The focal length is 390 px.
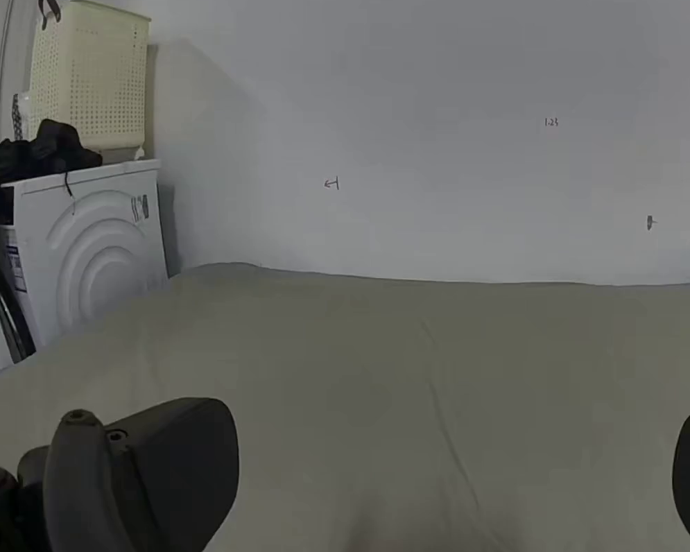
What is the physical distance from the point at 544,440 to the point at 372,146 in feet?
3.00

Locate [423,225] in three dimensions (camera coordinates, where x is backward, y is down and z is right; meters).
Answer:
(-1.140, -0.148, 0.229)

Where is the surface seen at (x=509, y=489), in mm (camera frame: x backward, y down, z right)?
(-390, 256, 171)

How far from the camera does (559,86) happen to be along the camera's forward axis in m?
0.89

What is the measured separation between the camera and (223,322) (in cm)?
88.2

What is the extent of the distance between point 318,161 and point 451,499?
100.8 centimetres

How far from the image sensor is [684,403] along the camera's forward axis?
1.418ft

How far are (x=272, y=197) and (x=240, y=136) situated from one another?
23.2cm

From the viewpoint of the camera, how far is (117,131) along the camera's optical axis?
3.700 feet

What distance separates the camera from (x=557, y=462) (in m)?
0.41

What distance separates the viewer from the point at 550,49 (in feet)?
2.84

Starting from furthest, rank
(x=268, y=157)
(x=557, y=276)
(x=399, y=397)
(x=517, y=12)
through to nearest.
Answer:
(x=268, y=157) → (x=557, y=276) → (x=517, y=12) → (x=399, y=397)

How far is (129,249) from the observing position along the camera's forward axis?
114.4 centimetres

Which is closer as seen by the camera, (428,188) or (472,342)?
(472,342)

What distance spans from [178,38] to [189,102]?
0.25 m

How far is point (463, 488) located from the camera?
0.41 m

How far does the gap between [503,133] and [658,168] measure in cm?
50.3

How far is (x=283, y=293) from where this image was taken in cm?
105.7

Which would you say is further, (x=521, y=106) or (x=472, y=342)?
(x=521, y=106)

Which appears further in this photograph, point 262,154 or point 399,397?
point 262,154

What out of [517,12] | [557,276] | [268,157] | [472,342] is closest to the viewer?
[472,342]

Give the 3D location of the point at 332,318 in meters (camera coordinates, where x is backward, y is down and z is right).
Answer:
(-0.893, 0.096, -0.030)

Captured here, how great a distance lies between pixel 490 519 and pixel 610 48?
118.1 centimetres
